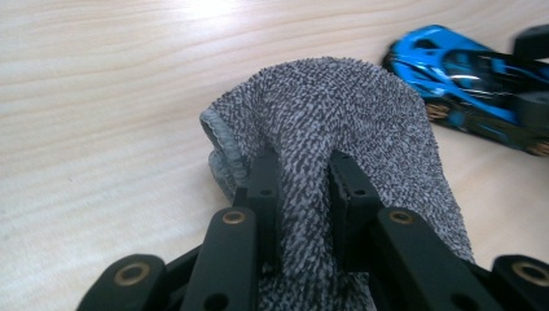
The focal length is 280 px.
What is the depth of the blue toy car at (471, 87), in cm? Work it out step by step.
Physical size ≈ 5.9 cm
Endpoints: (457, 129), (486, 48)
Size in pixels = √((486 − 457)² + (129 − 48)²) = 86 px
Distance = focal length × physical size / size in pixels = 280 × 5.9 / 86 = 19.2 cm
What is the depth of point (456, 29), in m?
0.241
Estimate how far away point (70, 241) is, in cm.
11.6
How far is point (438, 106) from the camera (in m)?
0.175
